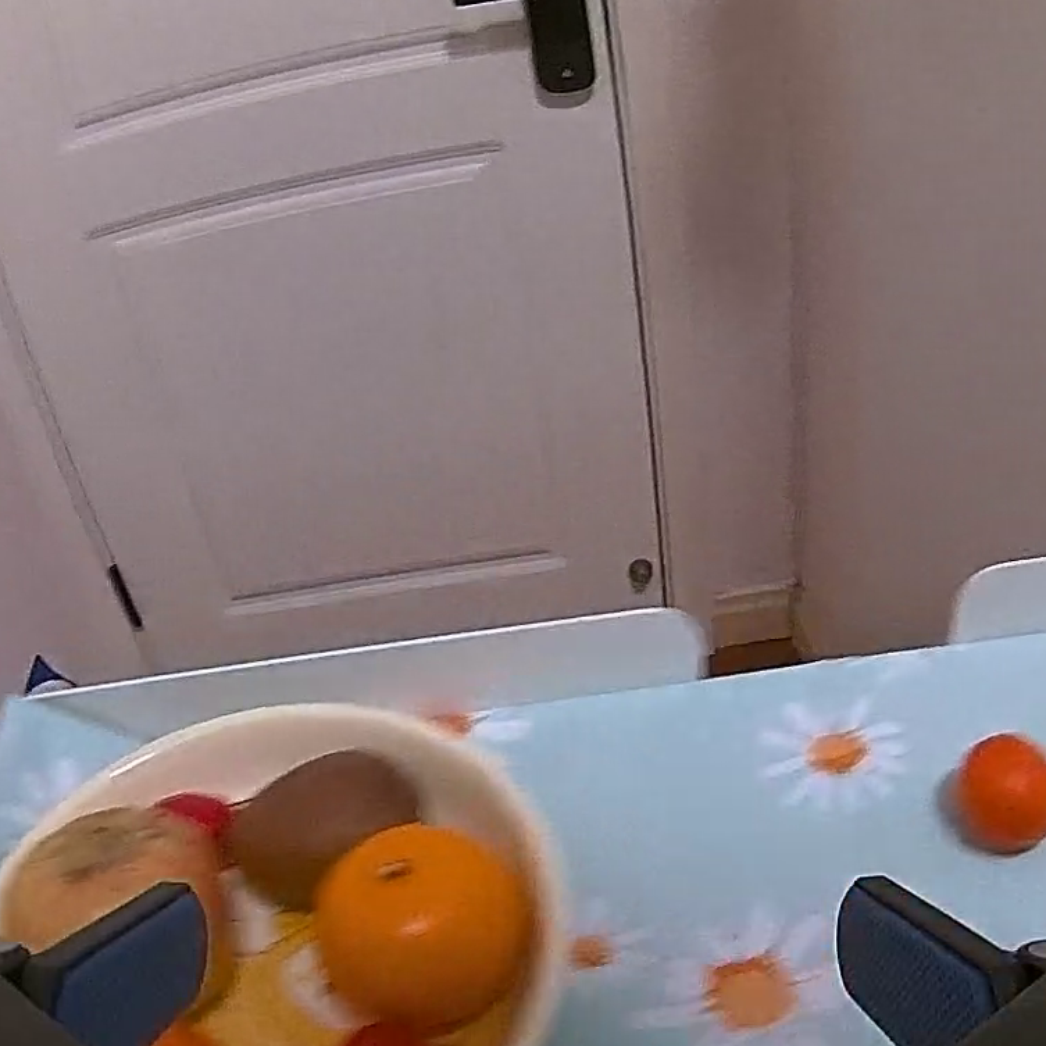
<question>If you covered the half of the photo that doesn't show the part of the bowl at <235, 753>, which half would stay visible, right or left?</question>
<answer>left</answer>
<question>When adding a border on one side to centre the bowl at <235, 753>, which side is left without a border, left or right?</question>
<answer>right</answer>
